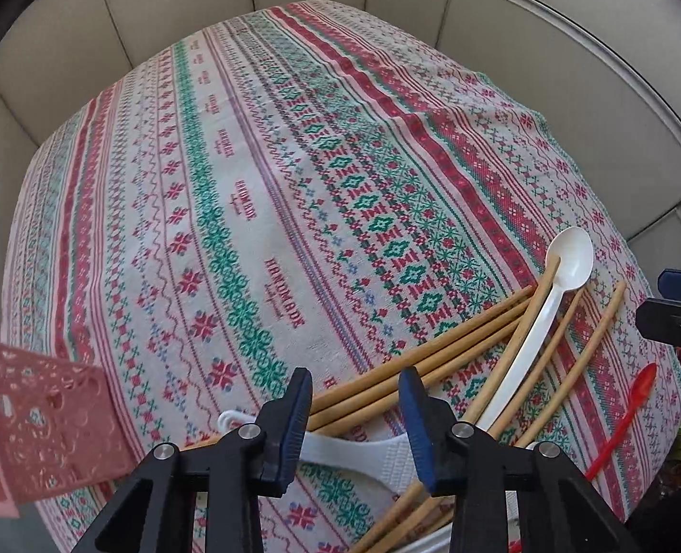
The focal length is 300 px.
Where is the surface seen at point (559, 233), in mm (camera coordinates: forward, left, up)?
(176, -163, 36)

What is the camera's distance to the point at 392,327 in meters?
0.151

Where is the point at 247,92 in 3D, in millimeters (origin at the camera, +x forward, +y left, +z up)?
(233, 90, 177)

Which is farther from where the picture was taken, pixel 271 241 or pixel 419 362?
pixel 271 241

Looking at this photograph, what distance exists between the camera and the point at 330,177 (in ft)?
0.604

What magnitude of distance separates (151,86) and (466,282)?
0.408 meters

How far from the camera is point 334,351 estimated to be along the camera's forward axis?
14.6 cm

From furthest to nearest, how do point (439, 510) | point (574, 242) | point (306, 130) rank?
point (306, 130)
point (574, 242)
point (439, 510)

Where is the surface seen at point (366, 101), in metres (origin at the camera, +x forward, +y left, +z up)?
(0.224, -0.020, 0.153)

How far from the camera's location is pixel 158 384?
0.137 m

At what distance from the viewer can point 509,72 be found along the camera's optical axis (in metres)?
0.418

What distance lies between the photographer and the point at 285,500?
0.384 ft

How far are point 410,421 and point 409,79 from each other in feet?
0.968

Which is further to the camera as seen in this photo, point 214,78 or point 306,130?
point 214,78

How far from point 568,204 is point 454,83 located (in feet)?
0.558

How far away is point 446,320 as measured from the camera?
15.3 centimetres

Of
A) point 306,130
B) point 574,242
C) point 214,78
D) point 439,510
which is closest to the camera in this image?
point 439,510

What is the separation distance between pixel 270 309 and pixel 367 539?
0.135 meters

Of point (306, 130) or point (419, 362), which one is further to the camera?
point (306, 130)

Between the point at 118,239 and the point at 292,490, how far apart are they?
20.6 centimetres

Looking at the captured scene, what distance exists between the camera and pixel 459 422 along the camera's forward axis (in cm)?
7.7

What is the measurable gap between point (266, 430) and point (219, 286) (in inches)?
4.02

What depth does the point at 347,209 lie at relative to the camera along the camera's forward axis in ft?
0.579
